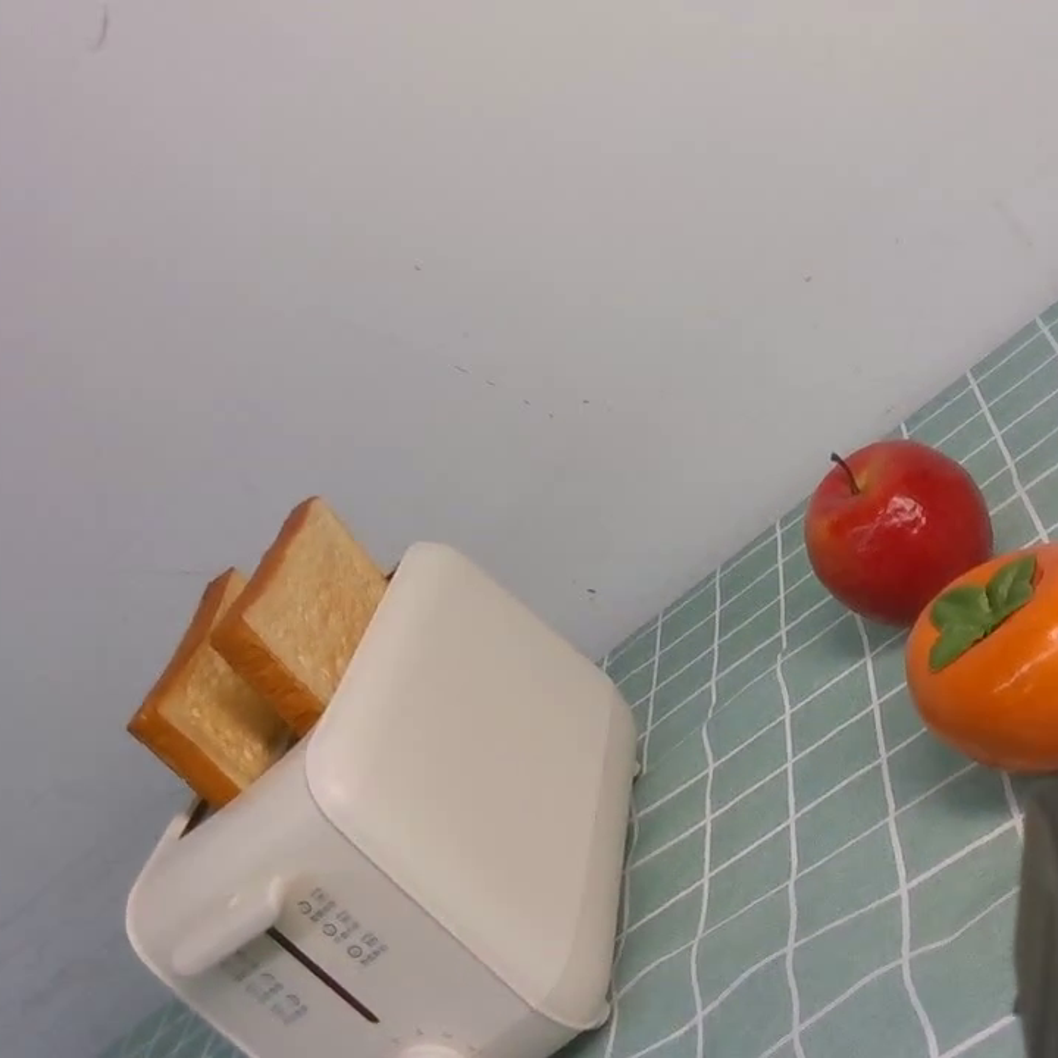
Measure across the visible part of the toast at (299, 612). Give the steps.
Physical size ≈ 5.3 cm
Edge pixels: (249, 578), (354, 649)
Size in pixels = √((354 − 249)² + (649 − 578)²) = 127 px
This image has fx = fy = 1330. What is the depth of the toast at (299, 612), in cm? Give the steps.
Distance from the camera = focal length × physical size / size in pixels = 1330 × 5.3 / 127 = 55.5 cm
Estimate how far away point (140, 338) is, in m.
0.761
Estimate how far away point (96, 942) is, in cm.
98.1
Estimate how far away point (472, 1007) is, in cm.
51.0
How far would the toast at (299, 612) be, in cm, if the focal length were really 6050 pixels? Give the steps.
Distance from the camera = focal length × physical size / size in pixels = 6050 × 5.3 / 127 = 252.5 cm
